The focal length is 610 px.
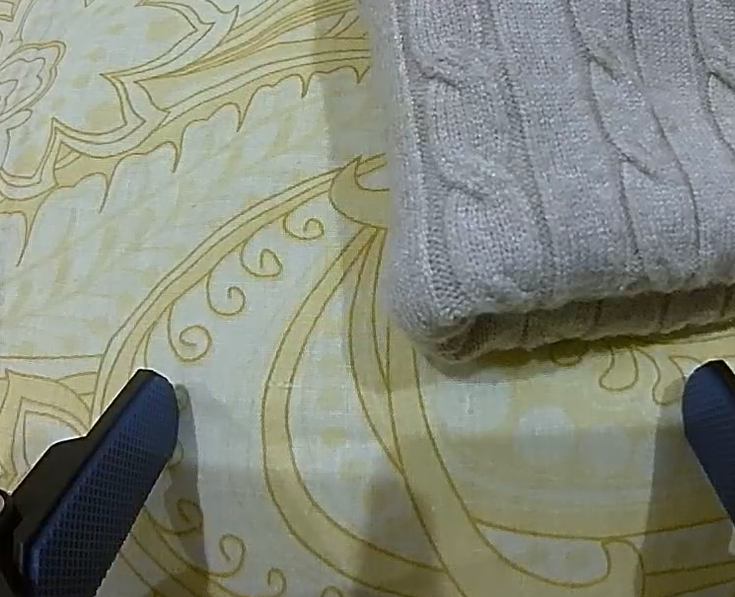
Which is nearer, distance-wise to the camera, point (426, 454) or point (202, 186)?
point (426, 454)

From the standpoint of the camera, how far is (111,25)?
0.507ft

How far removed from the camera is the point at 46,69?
152 millimetres

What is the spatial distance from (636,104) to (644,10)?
19mm

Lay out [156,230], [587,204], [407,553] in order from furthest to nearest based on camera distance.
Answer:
[156,230]
[407,553]
[587,204]

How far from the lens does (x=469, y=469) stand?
10.4cm

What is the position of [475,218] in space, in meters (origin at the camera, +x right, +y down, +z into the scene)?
(0.014, -0.011, 0.080)

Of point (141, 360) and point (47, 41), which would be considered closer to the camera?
point (141, 360)

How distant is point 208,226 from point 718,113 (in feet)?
0.341

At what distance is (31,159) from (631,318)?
0.147 m

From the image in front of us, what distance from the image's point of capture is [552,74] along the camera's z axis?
84 millimetres

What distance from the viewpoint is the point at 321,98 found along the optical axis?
13.5 cm

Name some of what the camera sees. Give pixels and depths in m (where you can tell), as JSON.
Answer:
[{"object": "grey cable-knit sweater", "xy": [710, 35]}, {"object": "yellow patterned bedspread", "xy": [118, 153], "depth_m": 0.138}]

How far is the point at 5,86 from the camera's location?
0.153 meters

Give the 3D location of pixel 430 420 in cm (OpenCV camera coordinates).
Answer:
(1.1, 2.2, 10.8)

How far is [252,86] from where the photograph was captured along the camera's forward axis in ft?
0.456

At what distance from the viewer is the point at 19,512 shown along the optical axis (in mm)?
72

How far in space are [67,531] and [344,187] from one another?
0.086 meters
